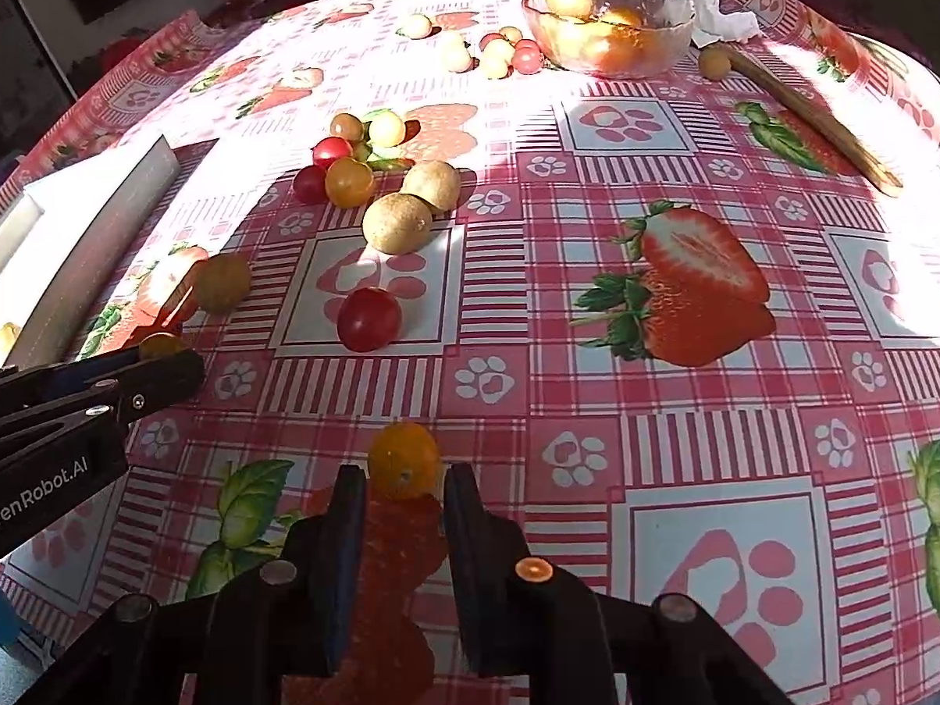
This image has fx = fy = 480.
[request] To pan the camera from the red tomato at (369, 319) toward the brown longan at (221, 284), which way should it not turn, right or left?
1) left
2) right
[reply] 2
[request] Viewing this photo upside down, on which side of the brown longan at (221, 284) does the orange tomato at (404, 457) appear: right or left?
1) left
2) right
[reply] 1
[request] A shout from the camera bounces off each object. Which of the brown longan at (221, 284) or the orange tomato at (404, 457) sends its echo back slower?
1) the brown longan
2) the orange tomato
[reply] 1
